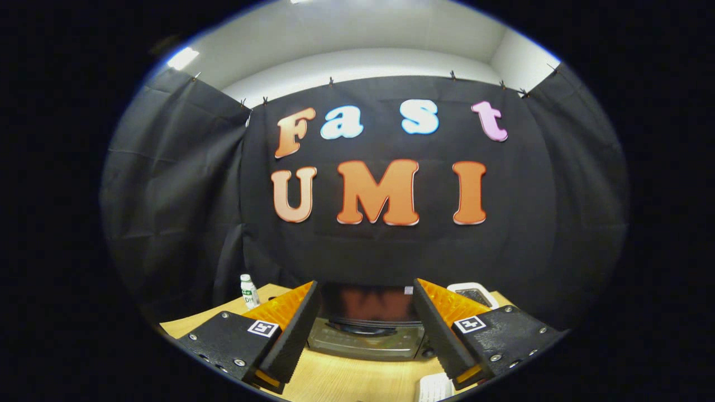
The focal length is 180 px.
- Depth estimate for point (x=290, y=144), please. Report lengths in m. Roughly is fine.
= 0.87
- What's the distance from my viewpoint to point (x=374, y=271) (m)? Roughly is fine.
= 0.73
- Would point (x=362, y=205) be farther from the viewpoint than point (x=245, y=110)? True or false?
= False
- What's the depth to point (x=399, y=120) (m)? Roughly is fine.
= 0.74
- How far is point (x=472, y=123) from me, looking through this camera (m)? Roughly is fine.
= 0.66
